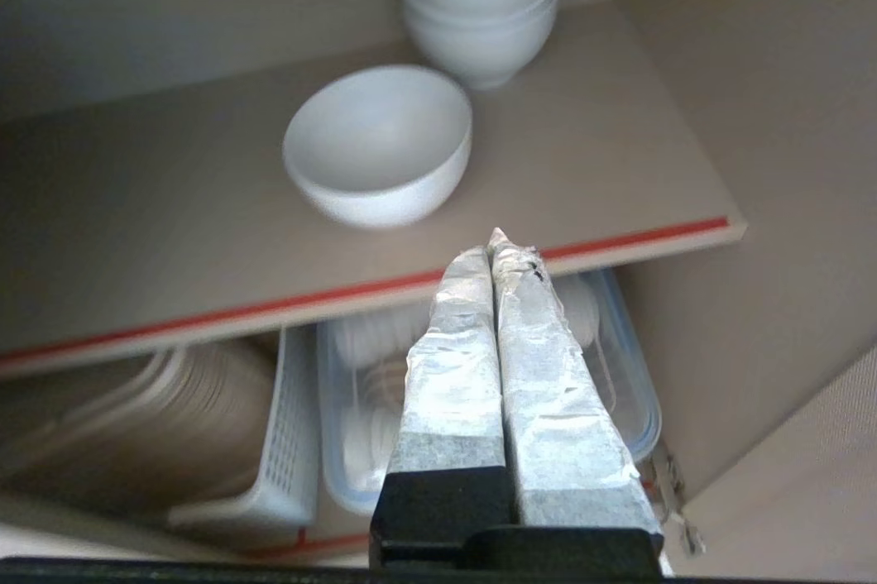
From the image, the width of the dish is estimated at 11.8cm.
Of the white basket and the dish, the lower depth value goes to the dish.
